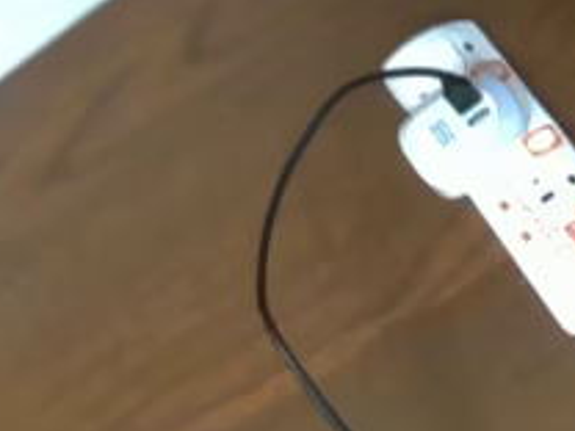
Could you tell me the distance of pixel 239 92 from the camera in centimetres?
63.2

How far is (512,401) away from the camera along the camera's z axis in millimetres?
493

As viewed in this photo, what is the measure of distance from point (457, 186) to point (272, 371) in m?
0.17

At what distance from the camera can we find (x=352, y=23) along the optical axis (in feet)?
2.00

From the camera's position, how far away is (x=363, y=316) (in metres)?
0.55

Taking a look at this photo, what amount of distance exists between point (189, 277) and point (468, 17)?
0.822 ft

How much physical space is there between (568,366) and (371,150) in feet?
0.60

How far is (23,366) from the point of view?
0.64m

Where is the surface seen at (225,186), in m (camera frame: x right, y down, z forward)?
(-0.040, -0.020, 0.615)

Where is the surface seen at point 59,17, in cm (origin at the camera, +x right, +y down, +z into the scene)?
(-17.3, -15.3, 70.9)

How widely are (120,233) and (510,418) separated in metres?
0.30

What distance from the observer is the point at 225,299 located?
23.20 inches

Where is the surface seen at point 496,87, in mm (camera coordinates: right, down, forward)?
(118, -72, 491)

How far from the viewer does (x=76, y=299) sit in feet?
2.09

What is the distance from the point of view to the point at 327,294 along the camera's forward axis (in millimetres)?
560

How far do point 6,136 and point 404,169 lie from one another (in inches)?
12.78

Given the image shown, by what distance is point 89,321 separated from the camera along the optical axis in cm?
62.8
